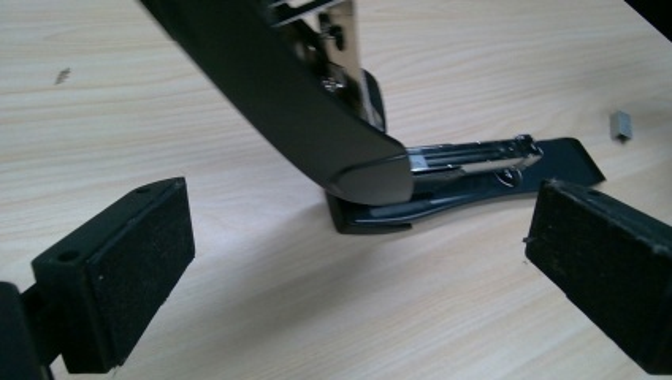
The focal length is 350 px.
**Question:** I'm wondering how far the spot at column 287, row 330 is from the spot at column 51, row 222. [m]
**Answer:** 0.141 m.

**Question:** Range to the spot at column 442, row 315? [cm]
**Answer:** 20.7 cm.

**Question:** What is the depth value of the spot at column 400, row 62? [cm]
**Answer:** 31.6 cm.

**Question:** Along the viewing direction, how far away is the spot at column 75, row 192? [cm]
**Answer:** 19.5 cm.

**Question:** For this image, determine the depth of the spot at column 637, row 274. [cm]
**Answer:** 6.6 cm.

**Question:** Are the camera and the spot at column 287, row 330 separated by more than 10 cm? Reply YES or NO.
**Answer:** YES.

